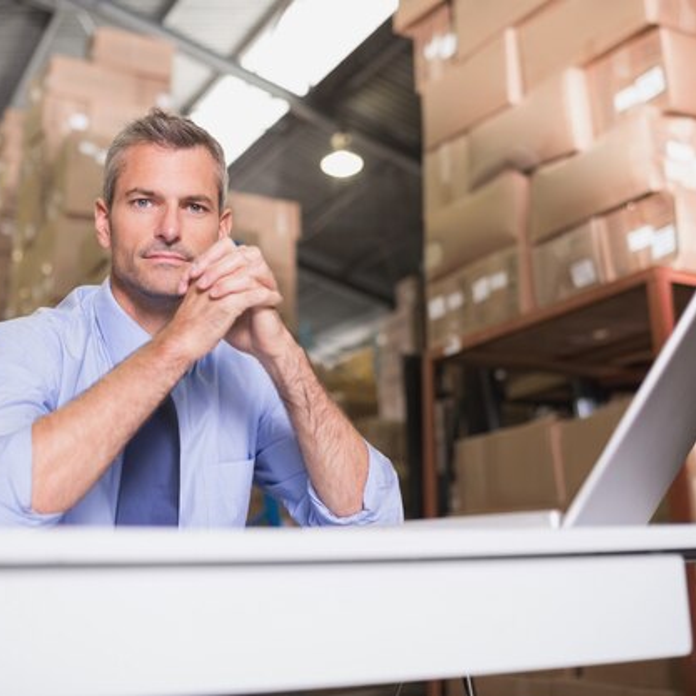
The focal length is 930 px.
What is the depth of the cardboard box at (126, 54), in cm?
410.2
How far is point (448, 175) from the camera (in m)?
2.982
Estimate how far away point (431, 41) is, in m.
3.098
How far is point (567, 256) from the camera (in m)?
2.484
